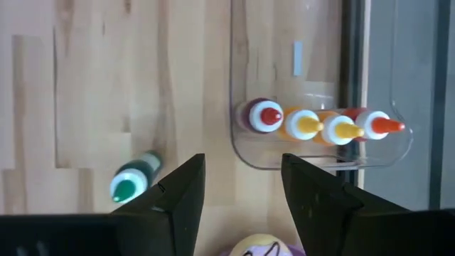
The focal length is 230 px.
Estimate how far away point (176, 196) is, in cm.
6.6
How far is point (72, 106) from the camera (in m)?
0.27
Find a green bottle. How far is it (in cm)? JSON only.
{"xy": [136, 173], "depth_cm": 20.2}
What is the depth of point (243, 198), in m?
0.31
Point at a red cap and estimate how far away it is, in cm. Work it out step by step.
Position in the image: (271, 114)
Edge pixels: (263, 109), (276, 122)
Size in pixels = sqrt((276 - 263)**2 + (122 - 109)**2) = 18 px
Actual size ~ 1.5 cm
Distance from the camera = focal length * actual size / size in pixels = 230 * 1.5 / 18 = 19.2 cm
